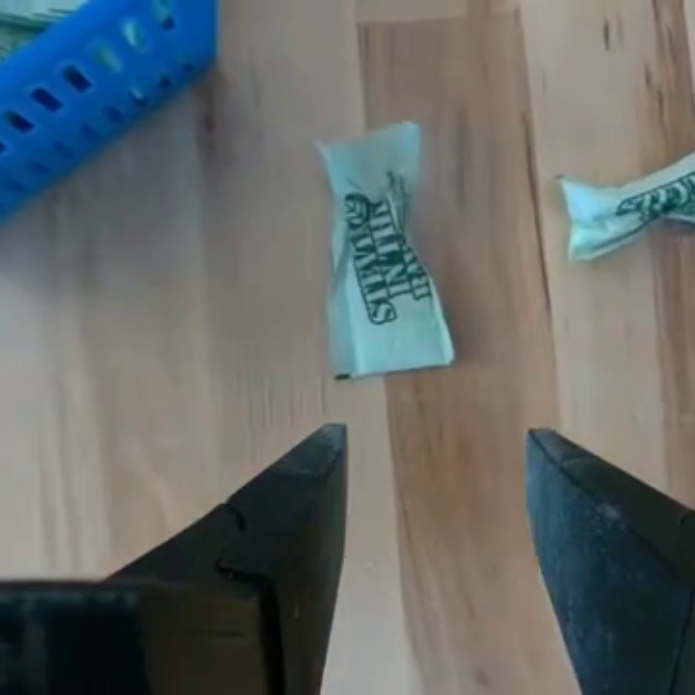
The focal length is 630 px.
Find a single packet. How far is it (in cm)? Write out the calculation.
Location: (385, 251)
Opposite edges: (363, 136), (394, 371)
Apparent size = sqrt((394 - 363)**2 + (371 - 136)**2) = 237 px
True size ~ 5.9 cm
Distance from the camera = focal length * true size / apparent size = 630 * 5.9 / 237 = 15.7 cm
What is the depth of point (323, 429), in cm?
11.1
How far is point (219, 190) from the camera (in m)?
0.161
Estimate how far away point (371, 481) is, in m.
0.158
